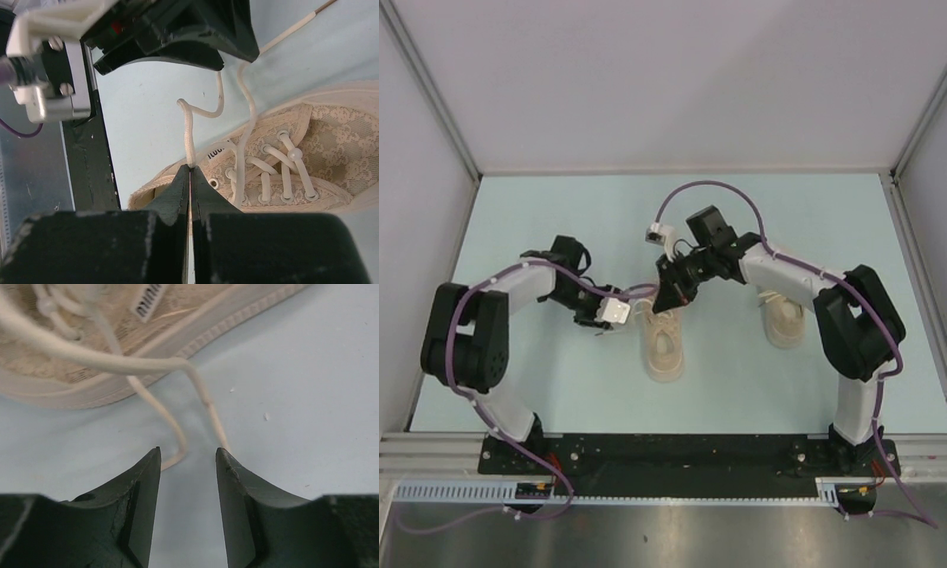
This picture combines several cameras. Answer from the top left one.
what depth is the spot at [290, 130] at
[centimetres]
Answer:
Approximately 16.8 cm
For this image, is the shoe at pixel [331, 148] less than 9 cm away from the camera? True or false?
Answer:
False
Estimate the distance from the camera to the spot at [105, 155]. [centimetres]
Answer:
Approximately 36.9 cm
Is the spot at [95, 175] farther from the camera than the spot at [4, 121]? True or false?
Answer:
False
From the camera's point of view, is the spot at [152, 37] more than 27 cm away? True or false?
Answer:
False
